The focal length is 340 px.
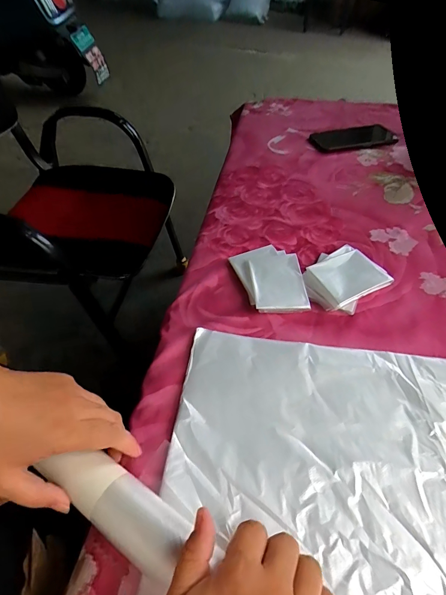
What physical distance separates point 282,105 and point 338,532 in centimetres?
79.7

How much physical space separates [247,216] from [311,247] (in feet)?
0.361

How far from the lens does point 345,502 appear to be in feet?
0.877

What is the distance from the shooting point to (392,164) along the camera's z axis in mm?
601

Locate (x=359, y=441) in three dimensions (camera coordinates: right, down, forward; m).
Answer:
(0.119, 0.126, 0.297)

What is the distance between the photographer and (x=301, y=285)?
1.321ft

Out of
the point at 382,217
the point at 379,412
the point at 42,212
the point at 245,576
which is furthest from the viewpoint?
the point at 42,212

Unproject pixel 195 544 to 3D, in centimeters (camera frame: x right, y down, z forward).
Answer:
(-1.7, 15.0, 20.7)

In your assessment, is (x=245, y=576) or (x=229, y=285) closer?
(x=245, y=576)

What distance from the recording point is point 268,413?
12.36 inches

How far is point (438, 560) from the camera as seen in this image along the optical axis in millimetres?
243

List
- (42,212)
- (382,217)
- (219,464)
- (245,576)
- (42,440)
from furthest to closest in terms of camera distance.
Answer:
(42,212)
(382,217)
(219,464)
(42,440)
(245,576)

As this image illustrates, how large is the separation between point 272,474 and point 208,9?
1902 millimetres

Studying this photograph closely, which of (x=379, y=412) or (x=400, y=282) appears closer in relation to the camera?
(x=379, y=412)

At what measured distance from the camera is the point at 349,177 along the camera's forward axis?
576 millimetres

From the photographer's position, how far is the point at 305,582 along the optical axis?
196 millimetres

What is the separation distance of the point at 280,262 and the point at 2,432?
322 mm

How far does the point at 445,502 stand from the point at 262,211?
40.4 centimetres

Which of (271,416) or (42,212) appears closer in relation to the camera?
(271,416)

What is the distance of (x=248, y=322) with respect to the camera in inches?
15.22

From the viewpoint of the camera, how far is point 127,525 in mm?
227

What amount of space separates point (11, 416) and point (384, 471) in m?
0.288

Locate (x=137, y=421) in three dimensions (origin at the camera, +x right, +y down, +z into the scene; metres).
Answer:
(-0.081, 0.117, 0.321)
